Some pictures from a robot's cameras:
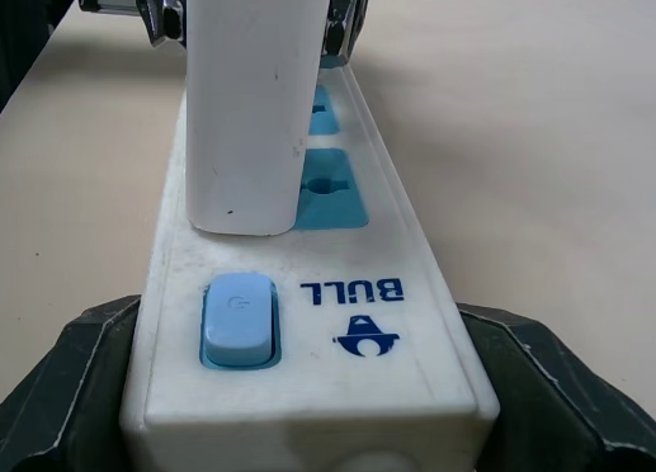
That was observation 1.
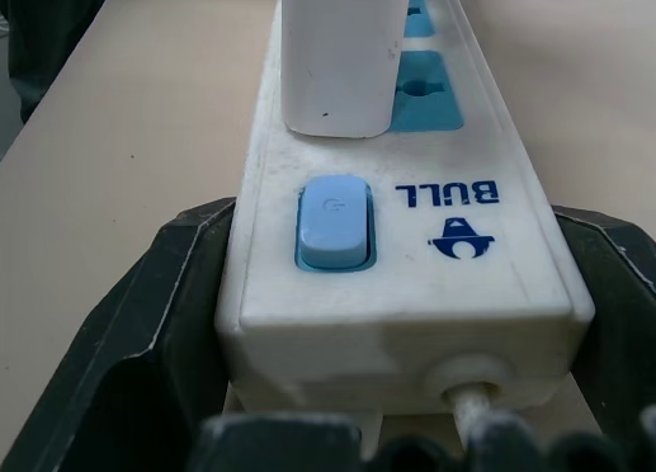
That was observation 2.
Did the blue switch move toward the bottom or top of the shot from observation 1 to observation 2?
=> top
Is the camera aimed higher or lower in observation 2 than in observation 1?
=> lower
